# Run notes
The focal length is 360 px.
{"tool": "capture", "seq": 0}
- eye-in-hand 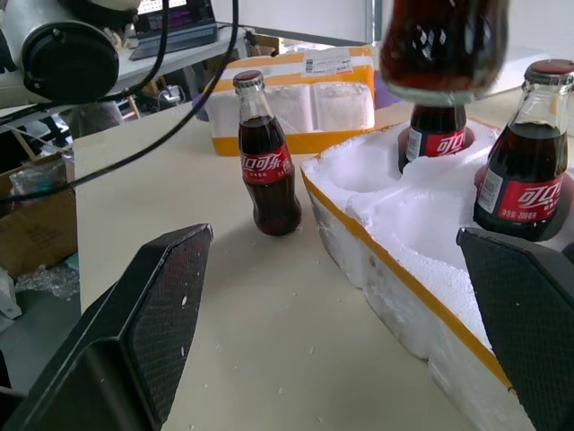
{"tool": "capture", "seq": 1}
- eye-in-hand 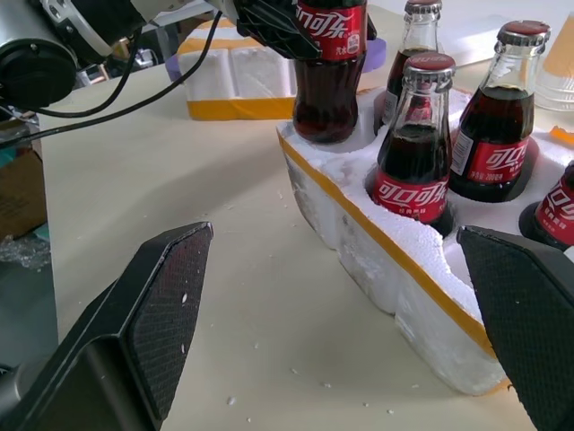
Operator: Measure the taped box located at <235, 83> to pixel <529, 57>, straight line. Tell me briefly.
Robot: Looks like 0.364m.
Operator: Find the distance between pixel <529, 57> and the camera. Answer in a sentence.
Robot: Its depth is about 0.210m.
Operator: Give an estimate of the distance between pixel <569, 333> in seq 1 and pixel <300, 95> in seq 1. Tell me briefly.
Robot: Close to 0.256m.
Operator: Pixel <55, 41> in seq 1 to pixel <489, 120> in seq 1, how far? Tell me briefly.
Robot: Just about 0.305m.
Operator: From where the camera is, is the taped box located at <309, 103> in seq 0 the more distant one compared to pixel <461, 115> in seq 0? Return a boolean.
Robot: True
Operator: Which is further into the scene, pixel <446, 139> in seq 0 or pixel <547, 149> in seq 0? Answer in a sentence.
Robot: My answer is pixel <446, 139> in seq 0.
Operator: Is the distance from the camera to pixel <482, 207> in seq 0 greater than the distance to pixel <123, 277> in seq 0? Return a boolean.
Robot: True
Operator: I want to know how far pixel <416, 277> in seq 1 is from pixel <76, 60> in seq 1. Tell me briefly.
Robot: Roughly 0.291m.
